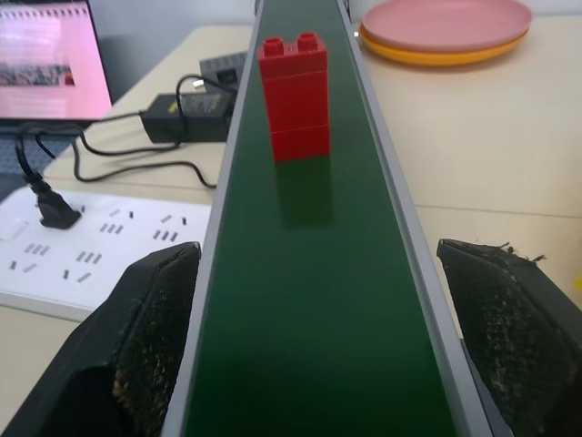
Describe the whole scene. A long, shiny dark green surface with pale edges runs away from the camera, with red toy bricks standing on it and dark gripper fingers on either side. To the left are a white power strip, black cables and part of a screen showing pink. A pink plate-like item sits over a yellow-orange one on the pale table at the back right.
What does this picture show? It shows a close view from a gripper of stacked red toy bricks on a dark green surface, with a power strip and plate-like items on the table around it.
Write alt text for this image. Red toy bricks on a glossy green strip between two dark gripper fingers, with a cluttered table behind.
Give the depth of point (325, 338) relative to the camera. 11.8 centimetres or so.
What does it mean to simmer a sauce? To cook it gently just below boiling.
